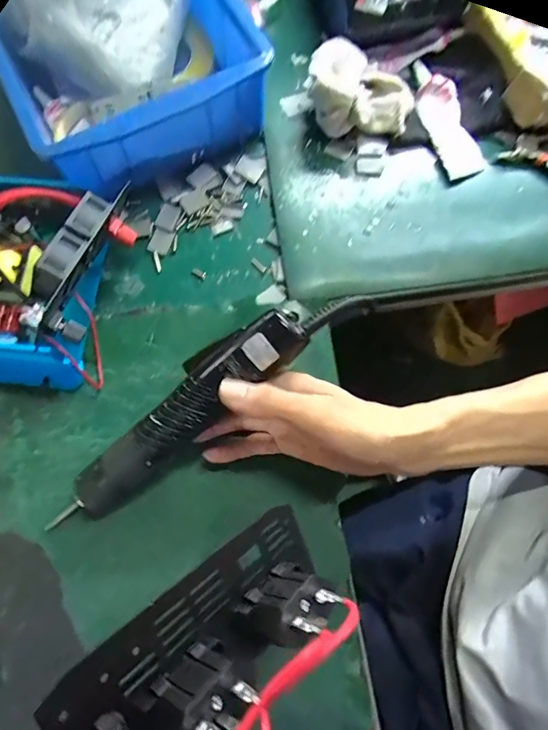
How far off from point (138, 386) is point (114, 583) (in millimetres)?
151

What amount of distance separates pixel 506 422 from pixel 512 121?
0.280m

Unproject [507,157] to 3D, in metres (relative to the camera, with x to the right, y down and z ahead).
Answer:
(0.214, -0.190, 0.413)

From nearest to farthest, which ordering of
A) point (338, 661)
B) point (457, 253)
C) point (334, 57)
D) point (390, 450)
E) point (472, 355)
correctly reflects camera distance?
point (390, 450) → point (338, 661) → point (334, 57) → point (457, 253) → point (472, 355)

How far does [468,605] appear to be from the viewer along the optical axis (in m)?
0.382

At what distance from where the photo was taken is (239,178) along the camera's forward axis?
1.333 feet

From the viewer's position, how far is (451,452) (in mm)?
309

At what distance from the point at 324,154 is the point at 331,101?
0.043 m

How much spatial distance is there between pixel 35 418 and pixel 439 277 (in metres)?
0.395

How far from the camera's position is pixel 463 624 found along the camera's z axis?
0.377 m

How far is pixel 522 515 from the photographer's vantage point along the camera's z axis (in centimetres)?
41.0

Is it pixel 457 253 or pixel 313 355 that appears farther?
pixel 457 253

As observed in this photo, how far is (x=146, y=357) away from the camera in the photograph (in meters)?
0.369

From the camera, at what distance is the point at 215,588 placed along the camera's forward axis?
212 mm

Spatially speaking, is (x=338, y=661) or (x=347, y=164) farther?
(x=347, y=164)

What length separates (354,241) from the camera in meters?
0.394

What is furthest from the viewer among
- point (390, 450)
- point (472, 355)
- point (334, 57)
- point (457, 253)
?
point (472, 355)

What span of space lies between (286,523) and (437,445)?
0.389 ft

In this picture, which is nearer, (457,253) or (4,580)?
(4,580)

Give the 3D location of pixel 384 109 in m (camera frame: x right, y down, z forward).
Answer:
(0.096, -0.224, 0.394)

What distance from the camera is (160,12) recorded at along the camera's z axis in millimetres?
374

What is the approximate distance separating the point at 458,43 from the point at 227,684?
57.9cm

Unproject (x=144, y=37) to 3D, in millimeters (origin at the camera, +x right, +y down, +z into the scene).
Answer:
(-107, -272, 371)
